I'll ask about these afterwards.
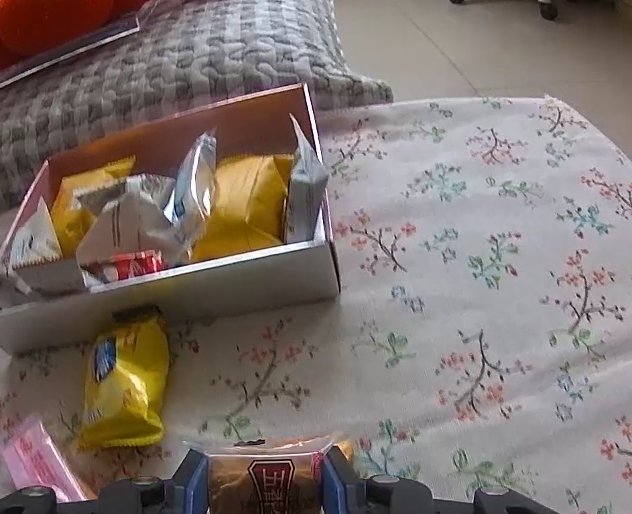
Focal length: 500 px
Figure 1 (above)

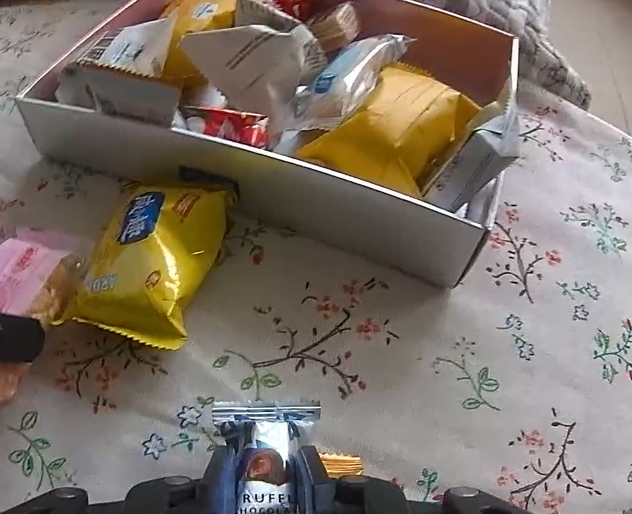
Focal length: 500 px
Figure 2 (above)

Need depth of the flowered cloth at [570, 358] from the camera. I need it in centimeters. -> 22.0
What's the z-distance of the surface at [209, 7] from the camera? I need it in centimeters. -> 29.2
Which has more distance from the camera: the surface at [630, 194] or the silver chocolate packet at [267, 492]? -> surface at [630, 194]
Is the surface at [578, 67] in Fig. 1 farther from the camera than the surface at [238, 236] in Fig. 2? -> Yes.
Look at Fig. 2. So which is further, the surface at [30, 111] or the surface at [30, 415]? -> surface at [30, 111]
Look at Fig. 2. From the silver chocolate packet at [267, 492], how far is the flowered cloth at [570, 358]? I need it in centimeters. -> 17.4
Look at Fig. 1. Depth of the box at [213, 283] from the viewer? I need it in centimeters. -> 28.0
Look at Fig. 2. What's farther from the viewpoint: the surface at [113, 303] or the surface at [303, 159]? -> surface at [303, 159]
